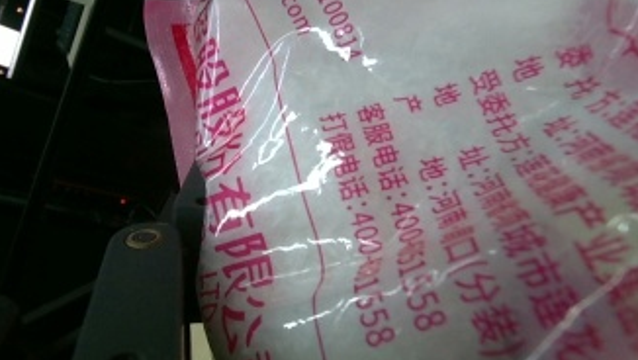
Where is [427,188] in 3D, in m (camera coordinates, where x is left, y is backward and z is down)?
(-0.019, -0.079, 0.002)

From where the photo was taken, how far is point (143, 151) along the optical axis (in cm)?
167.3

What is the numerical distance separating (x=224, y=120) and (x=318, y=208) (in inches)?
1.13

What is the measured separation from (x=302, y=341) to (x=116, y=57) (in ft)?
6.210

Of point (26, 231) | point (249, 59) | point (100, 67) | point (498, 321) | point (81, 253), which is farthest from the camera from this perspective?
point (100, 67)

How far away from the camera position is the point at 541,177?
0.074m

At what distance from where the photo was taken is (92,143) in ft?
5.280

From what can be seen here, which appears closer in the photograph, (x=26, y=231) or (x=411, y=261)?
(x=411, y=261)

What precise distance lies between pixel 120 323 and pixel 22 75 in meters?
1.571

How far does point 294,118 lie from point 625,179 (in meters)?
0.055

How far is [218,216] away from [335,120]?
2.9cm

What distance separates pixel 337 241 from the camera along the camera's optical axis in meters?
0.077

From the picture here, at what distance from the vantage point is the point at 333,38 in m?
0.087

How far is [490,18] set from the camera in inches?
3.19

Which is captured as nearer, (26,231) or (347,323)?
(347,323)

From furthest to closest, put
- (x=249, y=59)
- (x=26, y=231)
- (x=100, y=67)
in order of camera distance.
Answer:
(x=100, y=67) > (x=26, y=231) > (x=249, y=59)

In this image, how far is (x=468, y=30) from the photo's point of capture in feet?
0.268

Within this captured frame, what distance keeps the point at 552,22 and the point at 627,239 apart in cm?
4.0

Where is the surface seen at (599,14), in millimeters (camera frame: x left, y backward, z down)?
(-50, -79, -29)

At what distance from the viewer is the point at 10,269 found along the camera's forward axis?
3.700ft

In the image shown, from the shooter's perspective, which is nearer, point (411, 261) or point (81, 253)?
point (411, 261)

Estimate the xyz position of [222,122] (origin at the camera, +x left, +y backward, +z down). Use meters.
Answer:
(0.021, -0.089, -0.012)

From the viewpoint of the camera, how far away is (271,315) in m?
0.072
